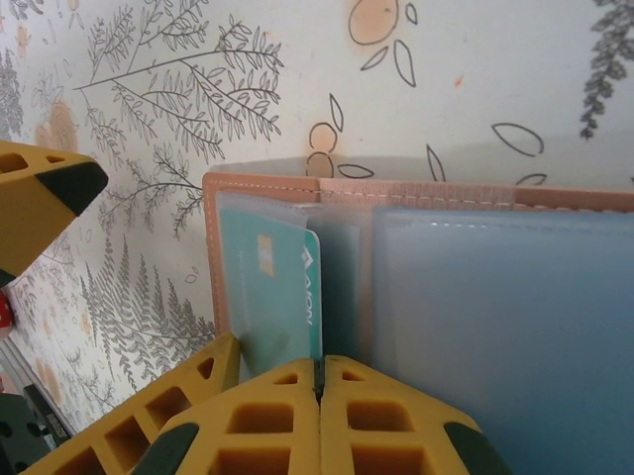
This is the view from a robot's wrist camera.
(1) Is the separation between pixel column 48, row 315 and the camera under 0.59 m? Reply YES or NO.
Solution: YES
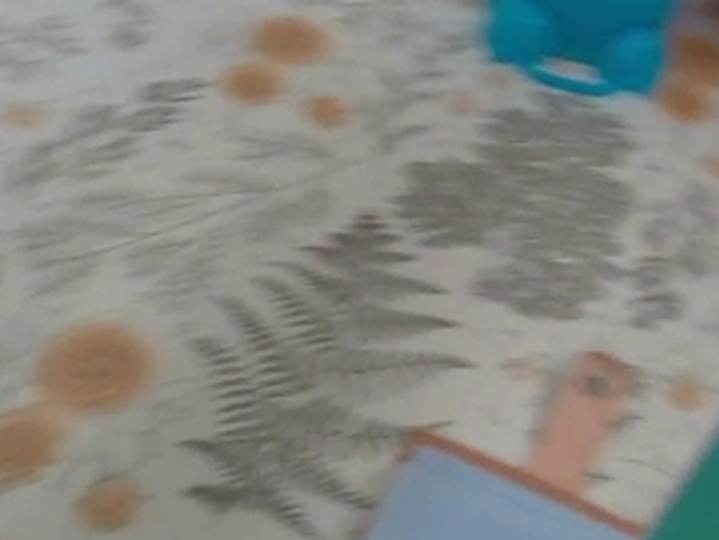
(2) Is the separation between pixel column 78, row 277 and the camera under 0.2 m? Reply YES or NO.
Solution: NO
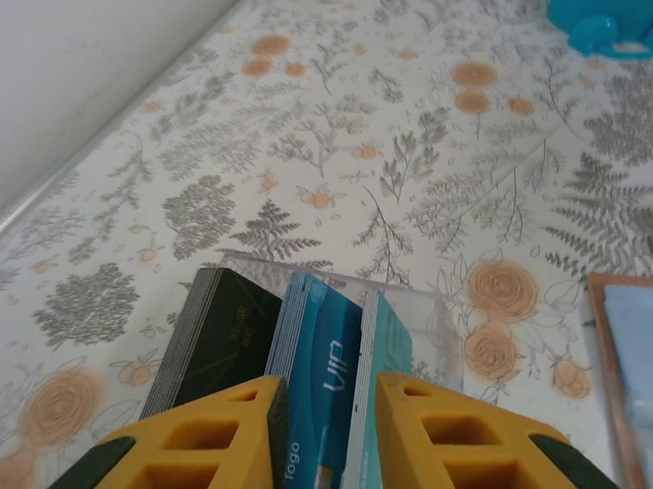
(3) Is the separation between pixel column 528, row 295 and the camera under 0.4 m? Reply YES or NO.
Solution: YES
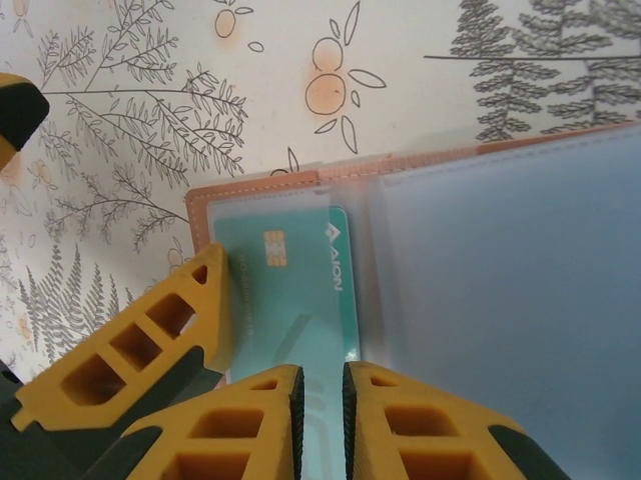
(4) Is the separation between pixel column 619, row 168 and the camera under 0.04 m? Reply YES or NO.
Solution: NO
